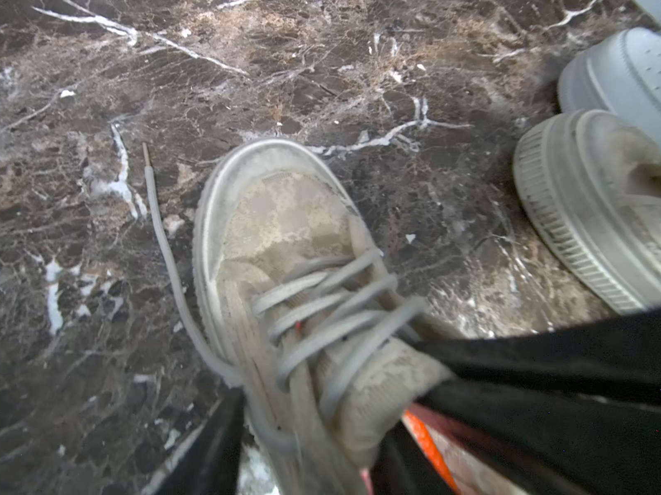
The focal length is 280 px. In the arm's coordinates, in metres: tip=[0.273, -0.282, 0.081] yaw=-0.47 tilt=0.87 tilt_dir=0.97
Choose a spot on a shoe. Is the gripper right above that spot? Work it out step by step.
Shoe: pixel (612, 207)
Where the gripper would land: (298, 397)
Offset right in the picture ≈ 0.205 m
Offset up in the picture ≈ 0.094 m
Picture right, in the arm's axes = (cos(yaw), sin(yaw)) = (cos(-0.47), sin(-0.47)) = (0.892, -0.453)
Picture up, in the arm's axes = (-sin(yaw), cos(yaw)) = (0.453, 0.892)
Move = offset right * picture right + offset up * picture up = 0.205 * (0.892, -0.453) + 0.094 * (0.453, 0.892) = (0.225, -0.009) m
New position = tip + move = (0.273, -0.282) + (0.225, -0.009) = (0.498, -0.291) m
Distance to move = sqrt(0.225^2 + (-0.009)^2) = 0.225 m
Lined up (within 0.02 m)? 0.225 >= 0.02, so no
